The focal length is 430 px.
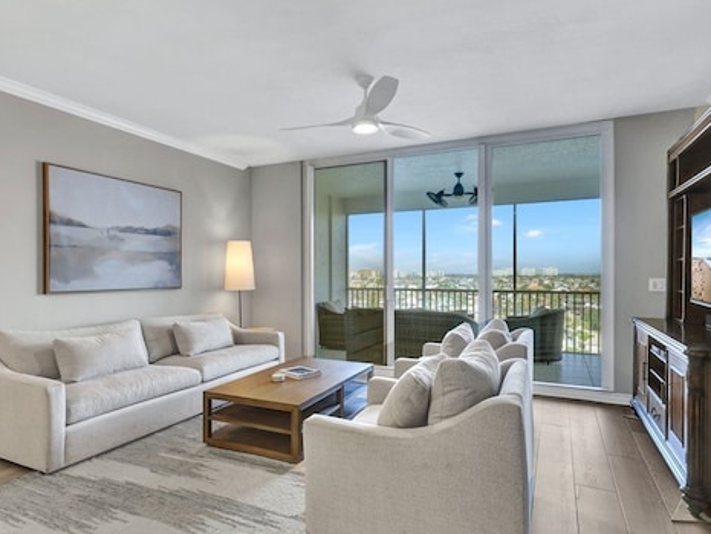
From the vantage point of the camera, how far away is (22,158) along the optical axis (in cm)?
324

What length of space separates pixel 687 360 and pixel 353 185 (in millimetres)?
3841

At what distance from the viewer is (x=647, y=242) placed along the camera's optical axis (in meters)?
4.02

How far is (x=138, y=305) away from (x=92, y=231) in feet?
2.79

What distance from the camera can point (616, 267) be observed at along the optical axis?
411 cm

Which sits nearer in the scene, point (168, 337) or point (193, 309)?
point (168, 337)

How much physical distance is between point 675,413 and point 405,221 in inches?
123

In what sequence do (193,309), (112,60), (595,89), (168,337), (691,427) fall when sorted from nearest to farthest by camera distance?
(691,427) → (112,60) → (595,89) → (168,337) → (193,309)

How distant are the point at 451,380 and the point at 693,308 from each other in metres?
2.68

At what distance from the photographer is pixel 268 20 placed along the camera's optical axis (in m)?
2.39

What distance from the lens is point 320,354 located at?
548cm

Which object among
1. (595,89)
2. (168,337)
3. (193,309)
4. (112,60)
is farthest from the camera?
(193,309)

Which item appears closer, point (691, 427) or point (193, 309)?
point (691, 427)

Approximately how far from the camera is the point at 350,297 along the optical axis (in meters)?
5.34

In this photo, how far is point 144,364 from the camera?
11.5 ft

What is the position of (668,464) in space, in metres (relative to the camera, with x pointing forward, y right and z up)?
(2.54, 1.80, -1.14)

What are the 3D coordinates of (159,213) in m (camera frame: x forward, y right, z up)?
(4.38, -2.03, 0.55)

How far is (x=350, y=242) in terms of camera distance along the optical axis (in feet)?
17.5

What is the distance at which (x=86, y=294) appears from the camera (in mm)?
3699

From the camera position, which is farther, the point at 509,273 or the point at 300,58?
the point at 509,273

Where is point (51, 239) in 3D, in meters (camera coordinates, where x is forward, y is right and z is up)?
(3.39, -2.46, 0.22)

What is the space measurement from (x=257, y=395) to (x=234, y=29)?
89.5 inches

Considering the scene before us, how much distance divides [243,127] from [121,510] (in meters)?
3.32
